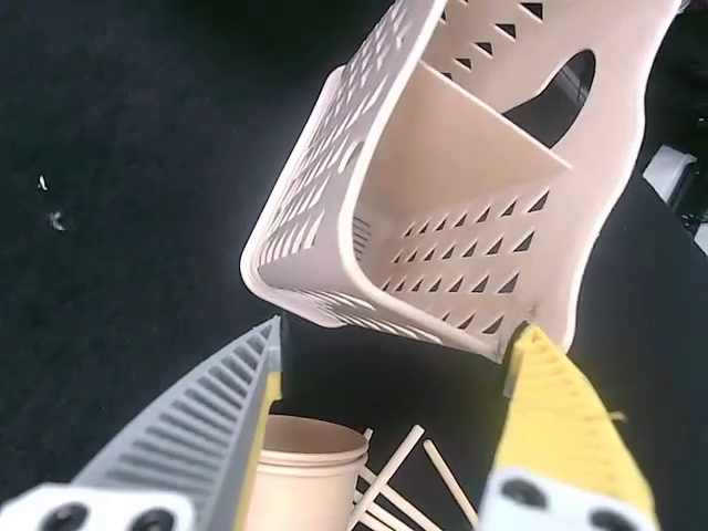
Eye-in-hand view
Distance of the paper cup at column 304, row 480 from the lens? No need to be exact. 21 centimetres
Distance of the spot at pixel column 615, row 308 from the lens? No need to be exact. 34 centimetres
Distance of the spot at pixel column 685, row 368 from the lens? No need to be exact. 35 centimetres
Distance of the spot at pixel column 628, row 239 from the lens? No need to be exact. 35 centimetres
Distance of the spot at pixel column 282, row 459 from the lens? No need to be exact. 21 centimetres
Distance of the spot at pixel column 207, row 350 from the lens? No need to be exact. 25 centimetres
